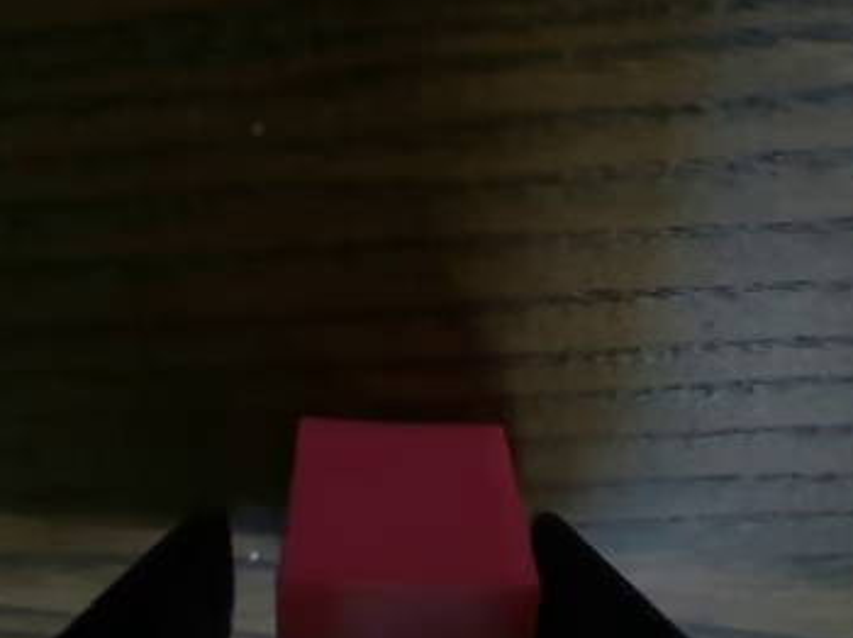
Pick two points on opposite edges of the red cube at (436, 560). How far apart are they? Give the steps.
True span: about 2.5 cm
Opposite edges: (283, 560), (532, 560)
Span in the image = 532 - 283 = 249 px
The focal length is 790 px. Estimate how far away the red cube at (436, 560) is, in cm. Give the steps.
Distance from the camera = focal length * true span / span in the image = 790 * 2.5 / 249 = 7.9 cm
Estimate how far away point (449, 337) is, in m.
0.097
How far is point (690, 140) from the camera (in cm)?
8.8
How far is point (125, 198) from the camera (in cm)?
9.0
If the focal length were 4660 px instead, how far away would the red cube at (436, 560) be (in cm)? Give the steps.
Distance from the camera = focal length * true span / span in the image = 4660 * 2.5 / 249 = 46.8 cm
